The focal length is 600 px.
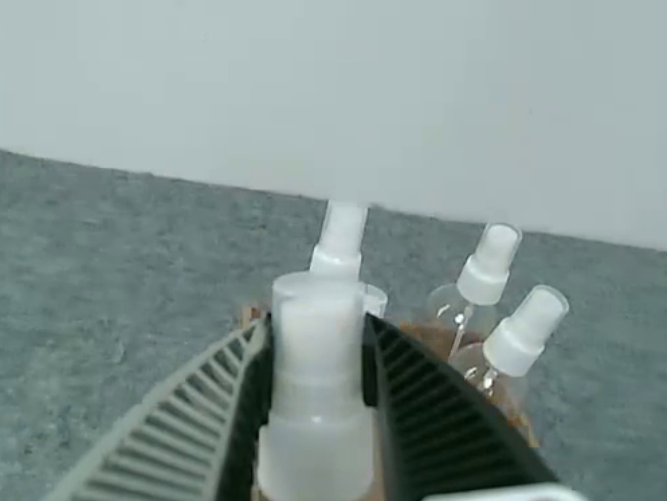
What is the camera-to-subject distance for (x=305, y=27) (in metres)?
0.477

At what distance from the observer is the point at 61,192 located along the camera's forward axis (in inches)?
19.65

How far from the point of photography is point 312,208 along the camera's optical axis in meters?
0.583

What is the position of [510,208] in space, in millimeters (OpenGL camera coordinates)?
(185, 43, -625)

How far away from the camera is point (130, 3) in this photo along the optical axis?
449mm

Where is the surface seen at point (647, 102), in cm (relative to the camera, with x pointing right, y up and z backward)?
(29.3, 13.8, -55.4)

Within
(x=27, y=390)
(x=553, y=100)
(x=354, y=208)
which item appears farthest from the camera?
(x=553, y=100)

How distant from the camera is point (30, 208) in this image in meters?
0.473

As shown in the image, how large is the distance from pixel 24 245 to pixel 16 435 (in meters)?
0.161

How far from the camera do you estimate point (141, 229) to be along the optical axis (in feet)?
1.610

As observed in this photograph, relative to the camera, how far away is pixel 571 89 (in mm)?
538

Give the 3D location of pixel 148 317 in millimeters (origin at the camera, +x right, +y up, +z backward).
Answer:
(-126, -46, -419)

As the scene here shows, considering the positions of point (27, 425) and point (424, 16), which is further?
point (424, 16)

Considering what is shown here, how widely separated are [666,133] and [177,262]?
18.72 inches

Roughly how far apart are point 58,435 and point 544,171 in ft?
1.565

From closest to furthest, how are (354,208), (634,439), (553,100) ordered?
(354,208) → (634,439) → (553,100)

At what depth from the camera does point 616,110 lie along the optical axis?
0.556 metres

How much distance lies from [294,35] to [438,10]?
0.117 m

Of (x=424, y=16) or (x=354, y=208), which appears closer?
(x=354, y=208)

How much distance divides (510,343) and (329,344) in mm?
204

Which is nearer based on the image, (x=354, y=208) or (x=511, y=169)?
(x=354, y=208)

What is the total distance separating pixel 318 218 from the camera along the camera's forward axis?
22.57 inches

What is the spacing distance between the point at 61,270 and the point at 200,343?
0.113 meters
